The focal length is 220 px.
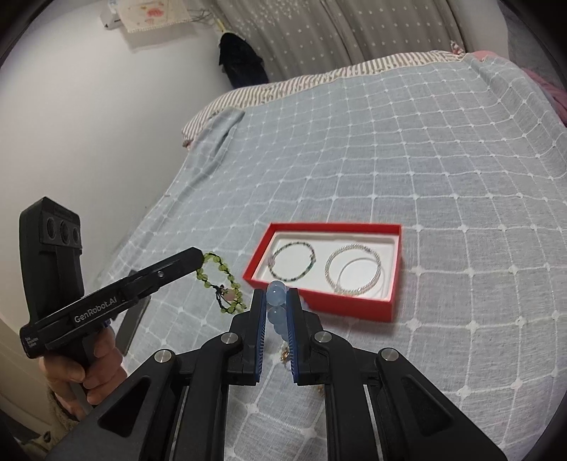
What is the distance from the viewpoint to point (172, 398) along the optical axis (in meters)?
0.05

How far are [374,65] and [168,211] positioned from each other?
0.97m

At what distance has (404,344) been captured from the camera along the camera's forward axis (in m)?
0.17

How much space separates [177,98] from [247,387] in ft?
7.47

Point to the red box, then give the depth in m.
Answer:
(319, 306), 0.236 m

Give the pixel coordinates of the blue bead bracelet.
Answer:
(276, 301)

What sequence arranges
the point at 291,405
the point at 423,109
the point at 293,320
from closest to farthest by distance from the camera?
the point at 293,320 → the point at 291,405 → the point at 423,109

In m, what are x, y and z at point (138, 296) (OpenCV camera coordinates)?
(-0.090, 0.037, 0.117)

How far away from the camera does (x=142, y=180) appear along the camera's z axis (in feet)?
4.93

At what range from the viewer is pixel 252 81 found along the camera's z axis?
205.0 centimetres

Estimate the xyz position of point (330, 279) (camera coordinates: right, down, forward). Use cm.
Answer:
(5.8, 4.5, 23.0)

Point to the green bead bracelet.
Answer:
[221, 283]

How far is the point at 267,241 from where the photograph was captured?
0.30 metres

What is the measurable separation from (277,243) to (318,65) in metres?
2.32

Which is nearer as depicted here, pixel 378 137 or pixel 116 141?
pixel 378 137

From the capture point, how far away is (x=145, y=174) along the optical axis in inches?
59.76

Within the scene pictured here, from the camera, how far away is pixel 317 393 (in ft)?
0.59

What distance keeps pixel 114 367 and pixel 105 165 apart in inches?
69.42

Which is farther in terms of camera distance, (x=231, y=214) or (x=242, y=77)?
(x=242, y=77)

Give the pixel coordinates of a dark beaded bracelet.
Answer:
(292,260)

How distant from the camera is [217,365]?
0.203 feet

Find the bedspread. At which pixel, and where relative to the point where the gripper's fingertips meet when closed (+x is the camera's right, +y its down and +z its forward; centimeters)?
(443,159), offset (32.9, -19.4, 19.0)
